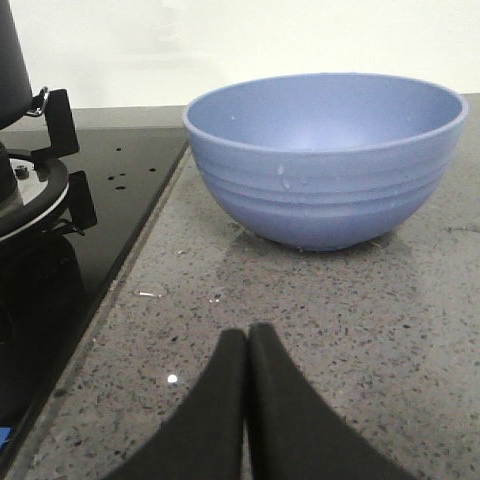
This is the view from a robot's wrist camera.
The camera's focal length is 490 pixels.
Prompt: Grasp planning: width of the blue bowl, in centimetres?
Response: About 12.2cm.

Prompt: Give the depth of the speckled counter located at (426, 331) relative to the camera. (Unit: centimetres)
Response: Maybe 21.2cm.

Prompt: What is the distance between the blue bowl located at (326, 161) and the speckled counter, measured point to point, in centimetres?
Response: I'd say 8.5cm.

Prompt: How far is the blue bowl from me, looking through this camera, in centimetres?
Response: Close to 20.2cm.

